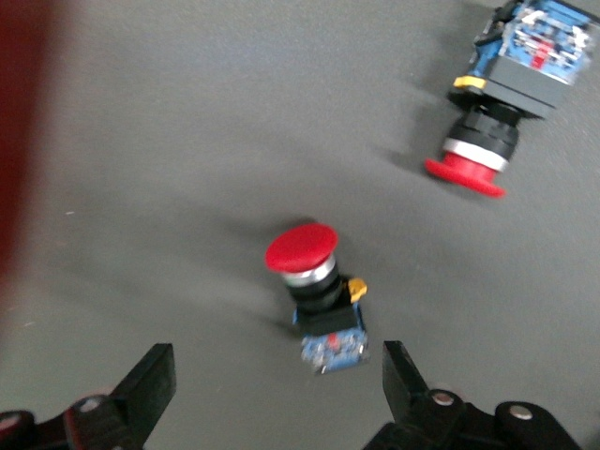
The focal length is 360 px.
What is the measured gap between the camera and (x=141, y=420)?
0.395 ft

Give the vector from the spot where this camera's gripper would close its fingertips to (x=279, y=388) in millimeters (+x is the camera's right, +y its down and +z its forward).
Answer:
(-5, 45, 79)

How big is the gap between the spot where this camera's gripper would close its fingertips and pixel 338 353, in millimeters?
46

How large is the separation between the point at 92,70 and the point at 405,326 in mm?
219

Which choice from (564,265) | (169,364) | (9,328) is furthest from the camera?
(9,328)

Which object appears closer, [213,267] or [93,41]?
[93,41]

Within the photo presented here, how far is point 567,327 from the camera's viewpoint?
0.727 feet

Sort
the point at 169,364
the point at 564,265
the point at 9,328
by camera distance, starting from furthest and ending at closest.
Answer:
the point at 9,328 → the point at 564,265 → the point at 169,364

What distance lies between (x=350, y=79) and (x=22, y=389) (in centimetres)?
29.3

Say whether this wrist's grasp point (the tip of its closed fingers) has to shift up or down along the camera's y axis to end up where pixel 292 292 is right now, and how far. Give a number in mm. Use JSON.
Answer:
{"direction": "up", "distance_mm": 30}

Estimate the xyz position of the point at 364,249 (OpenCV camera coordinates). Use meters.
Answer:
(0.035, 0.012, 0.205)

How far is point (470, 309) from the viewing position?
0.716 ft

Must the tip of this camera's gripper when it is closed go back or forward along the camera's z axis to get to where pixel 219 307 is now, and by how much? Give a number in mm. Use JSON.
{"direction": "forward", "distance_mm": 57}

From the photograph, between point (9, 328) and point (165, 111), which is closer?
point (165, 111)

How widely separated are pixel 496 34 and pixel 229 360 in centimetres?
22.7

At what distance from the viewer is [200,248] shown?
0.207 metres

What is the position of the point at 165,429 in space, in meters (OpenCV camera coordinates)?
(-0.099, 0.145, 0.260)

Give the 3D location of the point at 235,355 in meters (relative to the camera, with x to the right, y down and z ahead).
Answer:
(-0.043, 0.082, 0.234)

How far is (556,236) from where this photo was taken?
20.0cm

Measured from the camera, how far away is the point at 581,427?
0.251 m

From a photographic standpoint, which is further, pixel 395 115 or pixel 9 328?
pixel 9 328

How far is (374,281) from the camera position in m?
0.213

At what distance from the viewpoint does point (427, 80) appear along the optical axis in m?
0.172

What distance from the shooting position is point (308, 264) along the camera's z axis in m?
0.175

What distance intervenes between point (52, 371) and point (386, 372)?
228 millimetres

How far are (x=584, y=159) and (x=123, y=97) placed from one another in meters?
0.234

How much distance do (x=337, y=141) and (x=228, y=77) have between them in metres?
0.061
